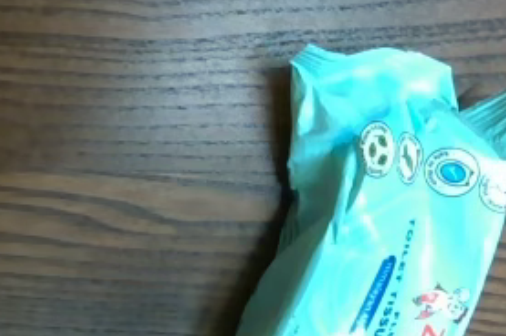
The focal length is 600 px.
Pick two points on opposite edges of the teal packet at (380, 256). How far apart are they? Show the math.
Physical size ≈ 6.0 cm
Edge pixels: (282, 231), (482, 283)
Apparent size = √((482 − 282)² + (283 − 231)²) = 207 px
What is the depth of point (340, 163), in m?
0.165
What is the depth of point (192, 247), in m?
0.195
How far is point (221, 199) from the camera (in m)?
0.191
